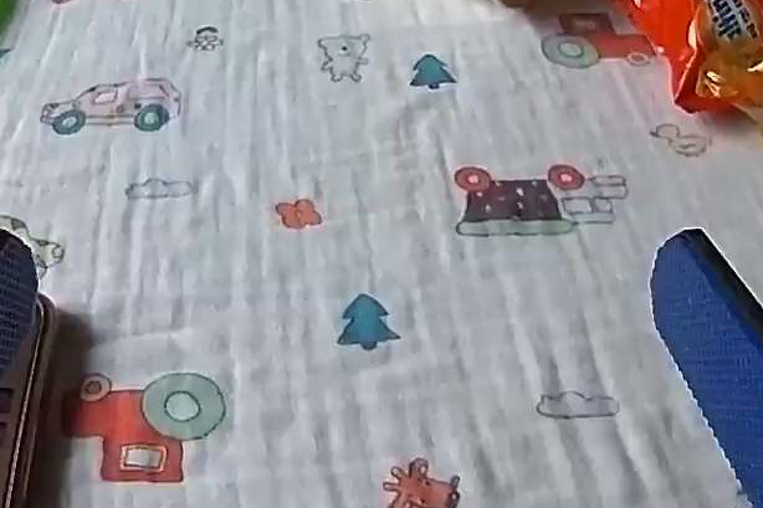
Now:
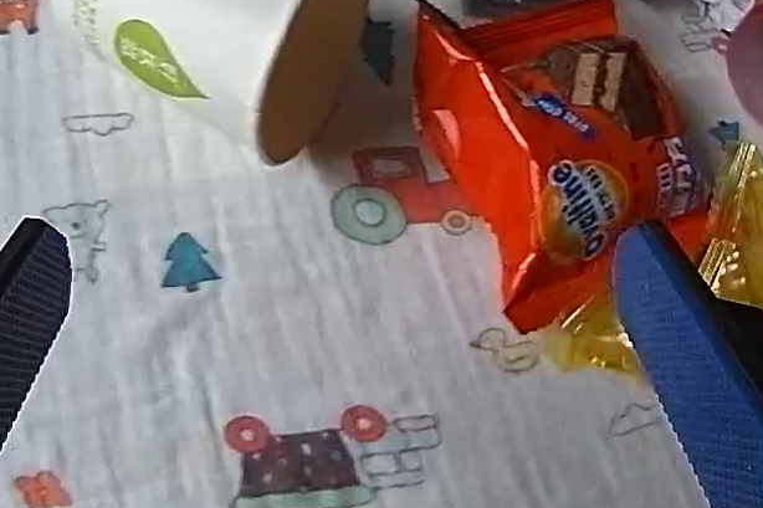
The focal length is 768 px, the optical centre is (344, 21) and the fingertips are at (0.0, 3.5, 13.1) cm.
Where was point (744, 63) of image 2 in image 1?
out of view
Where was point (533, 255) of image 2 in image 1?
[695, 55]
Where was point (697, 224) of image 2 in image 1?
out of view
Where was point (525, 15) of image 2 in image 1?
out of view
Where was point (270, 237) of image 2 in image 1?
[494, 59]
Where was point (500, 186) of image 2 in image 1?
[667, 10]
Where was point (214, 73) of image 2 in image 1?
out of view
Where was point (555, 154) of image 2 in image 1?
out of view
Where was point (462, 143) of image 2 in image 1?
out of view
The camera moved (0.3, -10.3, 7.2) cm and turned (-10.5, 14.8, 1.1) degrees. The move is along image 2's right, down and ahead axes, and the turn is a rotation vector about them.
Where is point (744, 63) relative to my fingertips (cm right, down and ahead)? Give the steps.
Match in image 1: out of view, so can't triangulate
Depth ≈ 26.4 cm
Right of the camera ≈ 15.2 cm
Down from the camera ≈ 1.6 cm
Offset = (right, down, depth) − fingertips = (15.2, 1.6, 26.4) − (0.0, 3.5, 13.1) = (15.2, -1.9, 13.3) cm
If I closed now, would that point be between the fingertips? no
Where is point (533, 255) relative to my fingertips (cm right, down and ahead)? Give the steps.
Match in image 1: (695, 55)
Lens distortion: large, but it has little effect on this depth
Corrected for the turn = (695, 55) rotated by (10.5, -14.8, -1.1) degrees = (477, -89)
Disparity in y = -89 − 255 = -344 px
Pixels from centre = -89 − 21 = -110 px
Depth = (focal length × move down − pixels from centre × move ahead) / disparity = (768 × (-10.3) − (-110) × 7.2) / (-344) = (-7910.4 − (-792)) / (-344) = -7118.4 / (-344) = 20.7 cm
Right of the camera ≈ 5.4 cm
Down from the camera ≈ 6.7 cm
Offset = (right, down, depth) − fingertips = (5.4, 6.7, 20.7) − (0.0, 3.5, 13.1) = (5.4, 3.2, 7.6) cm
If I closed now, would that point be between the fingertips? no
